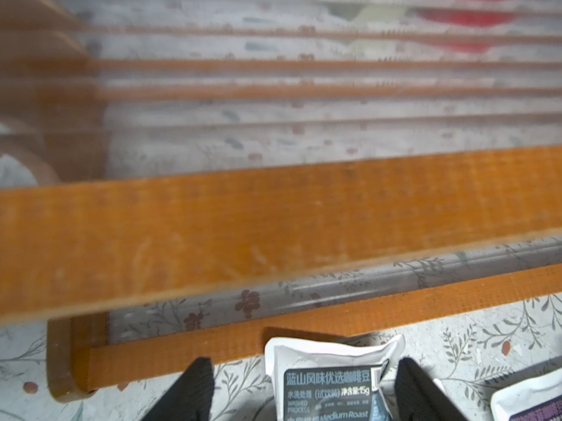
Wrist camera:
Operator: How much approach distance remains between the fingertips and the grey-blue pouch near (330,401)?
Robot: Roughly 4.3 cm.
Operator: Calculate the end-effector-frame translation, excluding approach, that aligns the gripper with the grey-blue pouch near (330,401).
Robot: 1.7 cm to the right and 8.9 cm down, roughly.
